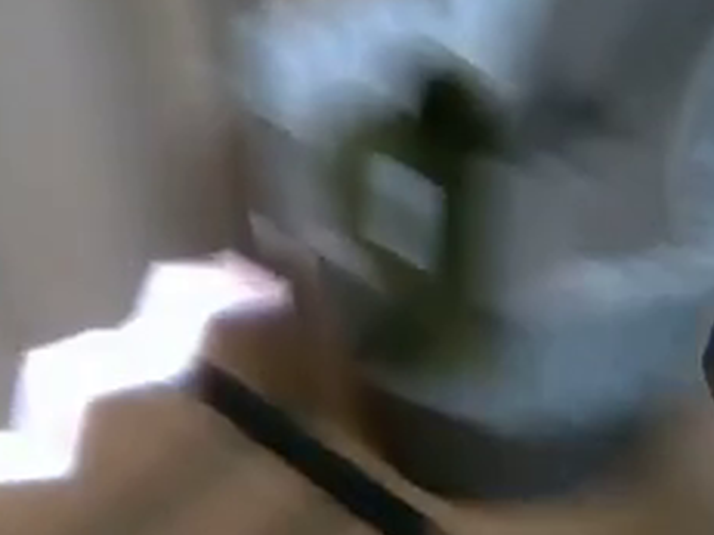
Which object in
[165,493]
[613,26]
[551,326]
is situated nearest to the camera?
[613,26]

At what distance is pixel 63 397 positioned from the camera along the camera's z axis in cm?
115.8

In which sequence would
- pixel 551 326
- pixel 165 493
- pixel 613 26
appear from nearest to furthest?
1. pixel 613 26
2. pixel 551 326
3. pixel 165 493

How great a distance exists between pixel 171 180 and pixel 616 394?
0.54m

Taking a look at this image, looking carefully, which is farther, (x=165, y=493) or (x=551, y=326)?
(x=165, y=493)

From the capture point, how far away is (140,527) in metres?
1.06

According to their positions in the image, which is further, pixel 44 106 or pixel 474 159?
pixel 44 106

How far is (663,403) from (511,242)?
12.29 inches

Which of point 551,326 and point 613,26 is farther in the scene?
point 551,326

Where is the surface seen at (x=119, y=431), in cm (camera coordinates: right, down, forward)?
(-28.5, 19.2, 115.3)

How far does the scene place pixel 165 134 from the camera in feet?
3.62

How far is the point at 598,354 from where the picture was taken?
890 mm

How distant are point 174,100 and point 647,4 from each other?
57.1 centimetres

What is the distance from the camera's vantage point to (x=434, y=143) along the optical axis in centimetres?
72.2

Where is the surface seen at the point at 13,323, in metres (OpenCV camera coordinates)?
(-0.369, 0.058, 1.042)

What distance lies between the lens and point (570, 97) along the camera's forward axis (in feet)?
2.43

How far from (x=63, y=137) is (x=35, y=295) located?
17.7 centimetres

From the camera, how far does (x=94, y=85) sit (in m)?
1.00

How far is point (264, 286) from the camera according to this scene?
1.31 metres

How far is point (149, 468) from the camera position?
111.5 centimetres

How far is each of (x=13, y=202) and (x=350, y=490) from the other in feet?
1.50

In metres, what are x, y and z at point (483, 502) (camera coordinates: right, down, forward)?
(0.125, 0.243, 1.043)

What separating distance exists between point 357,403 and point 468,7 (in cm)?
42.4
